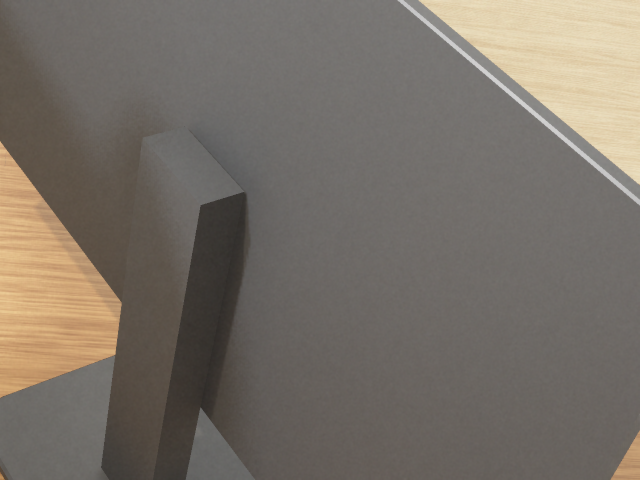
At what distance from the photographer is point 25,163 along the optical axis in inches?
31.52

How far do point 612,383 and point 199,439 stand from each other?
1.427ft

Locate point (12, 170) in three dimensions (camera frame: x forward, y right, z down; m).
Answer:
(0.980, -0.252, -0.057)

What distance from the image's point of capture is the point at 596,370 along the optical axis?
1.383 ft

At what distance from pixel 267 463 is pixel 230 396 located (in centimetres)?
4.2

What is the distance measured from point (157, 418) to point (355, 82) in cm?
27.3

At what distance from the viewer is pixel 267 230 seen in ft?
1.884

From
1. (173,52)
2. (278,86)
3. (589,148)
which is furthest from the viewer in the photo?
(173,52)

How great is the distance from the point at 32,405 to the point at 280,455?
24.0 centimetres

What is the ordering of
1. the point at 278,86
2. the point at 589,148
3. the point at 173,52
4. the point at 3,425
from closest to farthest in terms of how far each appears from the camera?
the point at 589,148, the point at 278,86, the point at 173,52, the point at 3,425

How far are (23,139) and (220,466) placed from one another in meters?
0.252

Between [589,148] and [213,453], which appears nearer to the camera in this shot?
[589,148]

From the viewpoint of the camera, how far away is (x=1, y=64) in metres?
0.786

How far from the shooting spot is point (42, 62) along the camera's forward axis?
0.732 meters

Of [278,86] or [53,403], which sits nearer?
[278,86]

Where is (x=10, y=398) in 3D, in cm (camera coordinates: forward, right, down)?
(79.7, -20.6, 10.6)

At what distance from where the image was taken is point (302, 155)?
532 mm

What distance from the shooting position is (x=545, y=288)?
43.1 cm

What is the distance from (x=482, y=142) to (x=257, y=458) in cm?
27.9

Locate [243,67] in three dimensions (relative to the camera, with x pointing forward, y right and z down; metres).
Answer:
(0.551, -0.035, -0.079)

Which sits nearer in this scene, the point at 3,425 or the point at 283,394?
the point at 283,394

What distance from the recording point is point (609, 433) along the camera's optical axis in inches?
16.74

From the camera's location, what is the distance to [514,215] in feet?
1.421
